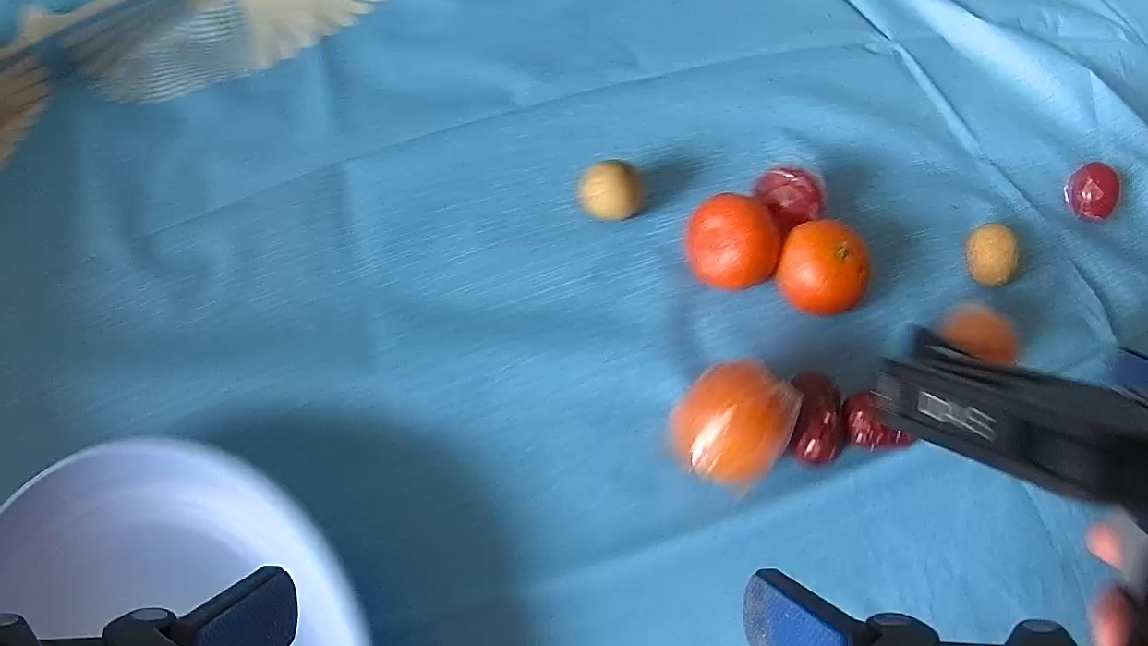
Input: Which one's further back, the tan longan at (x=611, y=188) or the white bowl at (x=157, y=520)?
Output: Farther: the tan longan
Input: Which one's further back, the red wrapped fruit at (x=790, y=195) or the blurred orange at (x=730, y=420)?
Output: Farther: the red wrapped fruit
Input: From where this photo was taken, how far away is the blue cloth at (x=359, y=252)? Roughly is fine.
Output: 28 centimetres.
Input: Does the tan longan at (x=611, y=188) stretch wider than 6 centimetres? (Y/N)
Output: N
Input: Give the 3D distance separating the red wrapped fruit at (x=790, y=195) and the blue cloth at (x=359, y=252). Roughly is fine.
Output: ~18 centimetres
